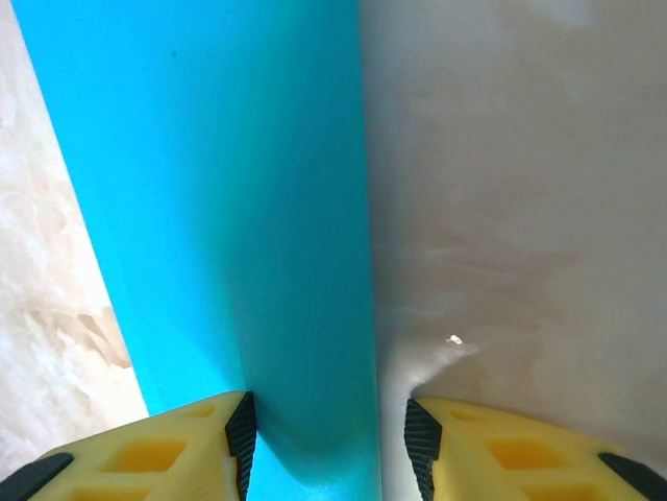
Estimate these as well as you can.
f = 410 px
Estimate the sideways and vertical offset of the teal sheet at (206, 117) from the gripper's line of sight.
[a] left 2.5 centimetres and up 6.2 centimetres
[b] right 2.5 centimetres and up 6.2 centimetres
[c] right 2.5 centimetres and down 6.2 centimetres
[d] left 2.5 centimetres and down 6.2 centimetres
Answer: [a]
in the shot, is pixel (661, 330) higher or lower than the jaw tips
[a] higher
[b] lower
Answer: [a]
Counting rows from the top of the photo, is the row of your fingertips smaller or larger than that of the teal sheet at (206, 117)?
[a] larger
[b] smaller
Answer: [a]
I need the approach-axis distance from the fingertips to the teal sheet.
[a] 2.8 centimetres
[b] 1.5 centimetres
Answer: [b]
